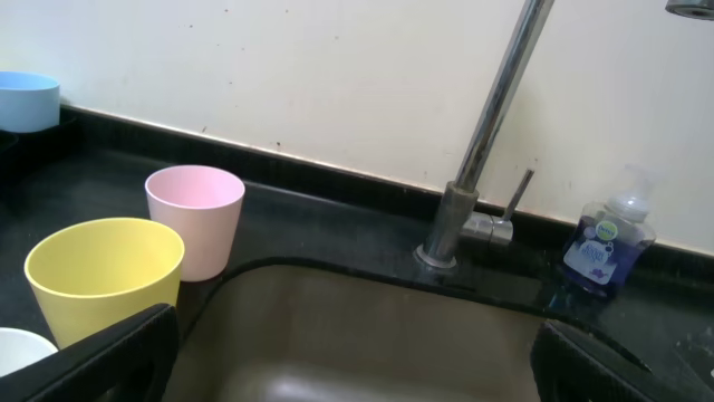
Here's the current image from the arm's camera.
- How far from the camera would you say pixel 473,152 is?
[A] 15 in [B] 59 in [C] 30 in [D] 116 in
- A
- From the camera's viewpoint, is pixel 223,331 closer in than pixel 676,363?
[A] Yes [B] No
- A
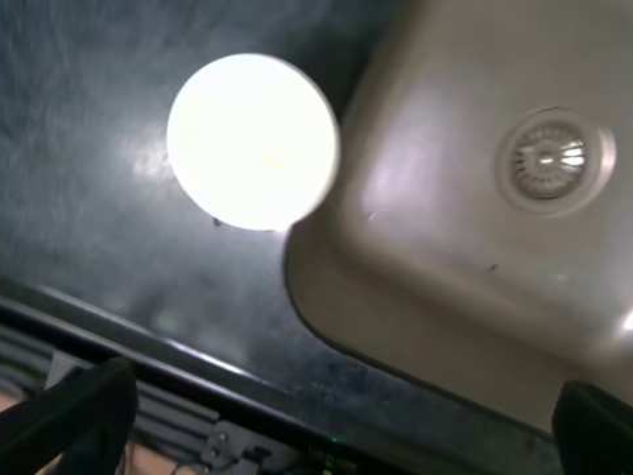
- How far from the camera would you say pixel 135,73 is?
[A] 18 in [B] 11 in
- B
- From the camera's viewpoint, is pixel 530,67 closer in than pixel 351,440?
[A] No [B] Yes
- B
